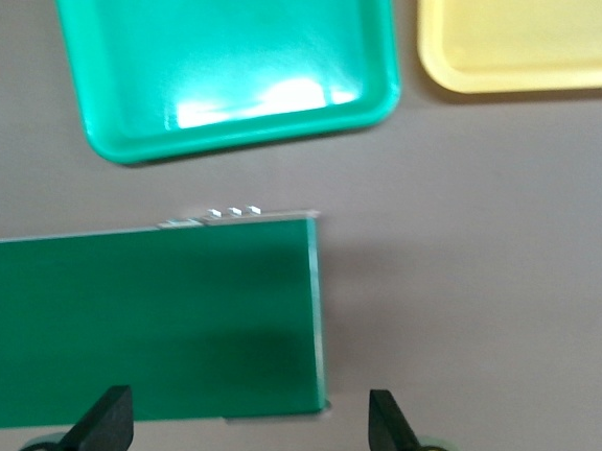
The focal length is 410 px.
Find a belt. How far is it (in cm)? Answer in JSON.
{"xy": [133, 324], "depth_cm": 30.0}
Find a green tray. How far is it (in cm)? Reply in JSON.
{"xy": [227, 73], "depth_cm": 33.5}
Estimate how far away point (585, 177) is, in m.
0.34
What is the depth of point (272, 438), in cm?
39.3
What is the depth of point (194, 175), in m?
0.35
